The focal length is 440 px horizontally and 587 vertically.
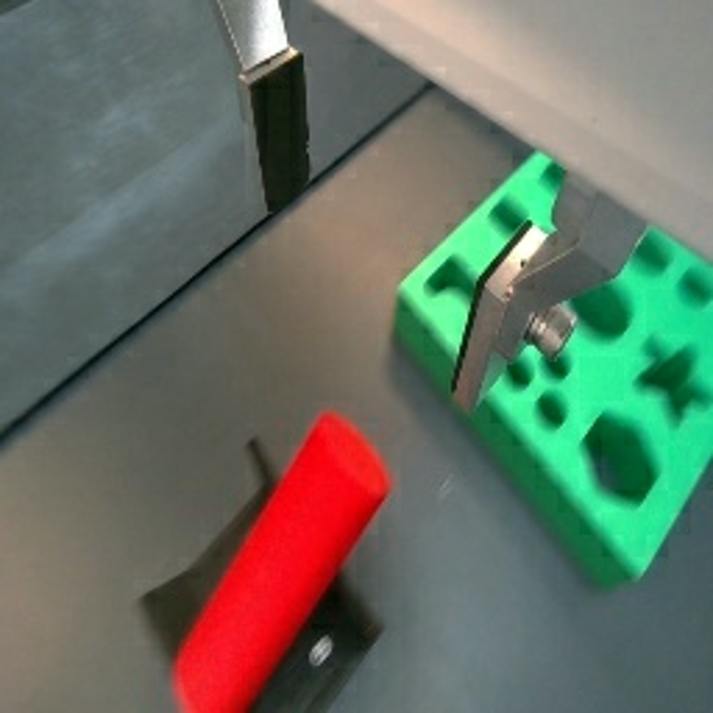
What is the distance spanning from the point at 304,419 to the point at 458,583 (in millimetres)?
155

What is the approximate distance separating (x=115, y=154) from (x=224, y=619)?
0.31 meters

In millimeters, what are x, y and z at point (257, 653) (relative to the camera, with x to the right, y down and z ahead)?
(-51, 124, 240)

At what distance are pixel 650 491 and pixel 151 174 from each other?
0.44 m

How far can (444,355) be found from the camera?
0.35 m

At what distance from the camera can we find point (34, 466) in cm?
34.8

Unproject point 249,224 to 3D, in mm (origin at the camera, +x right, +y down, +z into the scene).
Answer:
(-100, -100, 435)

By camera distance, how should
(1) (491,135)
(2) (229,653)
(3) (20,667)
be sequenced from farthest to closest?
(1) (491,135)
(3) (20,667)
(2) (229,653)

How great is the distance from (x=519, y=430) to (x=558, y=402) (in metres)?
0.04

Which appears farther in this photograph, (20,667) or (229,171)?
(229,171)

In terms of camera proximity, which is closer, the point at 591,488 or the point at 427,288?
the point at 591,488

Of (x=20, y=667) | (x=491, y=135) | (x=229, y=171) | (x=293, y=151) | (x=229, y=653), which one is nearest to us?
(x=293, y=151)

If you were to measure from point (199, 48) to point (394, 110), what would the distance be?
8.70 inches

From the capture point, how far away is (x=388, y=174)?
1.573 ft

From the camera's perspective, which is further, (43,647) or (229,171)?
(229,171)

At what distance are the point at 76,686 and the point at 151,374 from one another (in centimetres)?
18.0

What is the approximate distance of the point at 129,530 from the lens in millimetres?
332

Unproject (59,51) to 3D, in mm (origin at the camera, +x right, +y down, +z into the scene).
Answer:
(-237, -188, 353)

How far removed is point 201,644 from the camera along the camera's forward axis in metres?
0.25

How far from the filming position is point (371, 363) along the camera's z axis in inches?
15.41

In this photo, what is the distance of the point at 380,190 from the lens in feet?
1.54

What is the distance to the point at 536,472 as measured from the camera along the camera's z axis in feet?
1.05

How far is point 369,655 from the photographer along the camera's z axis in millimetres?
304
